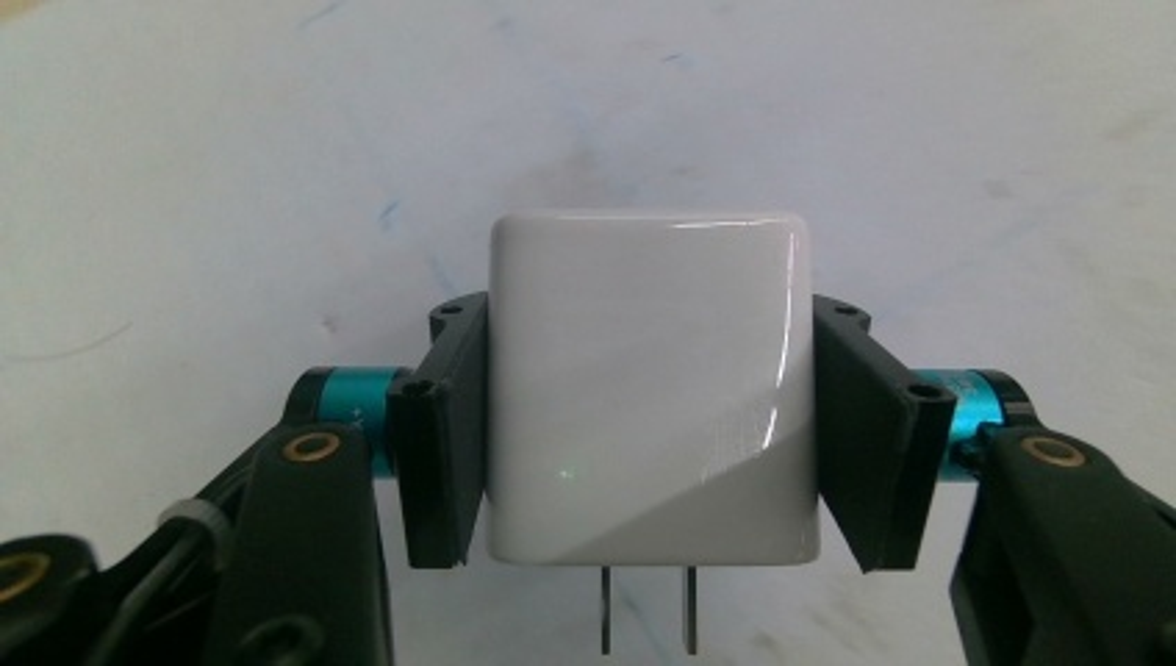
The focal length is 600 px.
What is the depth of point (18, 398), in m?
0.16
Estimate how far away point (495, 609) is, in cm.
14.8
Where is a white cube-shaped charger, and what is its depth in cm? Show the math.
Position in the image: (655, 456)
Edges: (492, 388), (814, 388)
Apparent size = 814 − 492 = 322 px
Actual size ≈ 4.8 cm
Depth = focal length × actual size ÷ apparent size = 600 × 4.8 ÷ 322 = 8.9 cm
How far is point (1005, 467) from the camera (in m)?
0.07
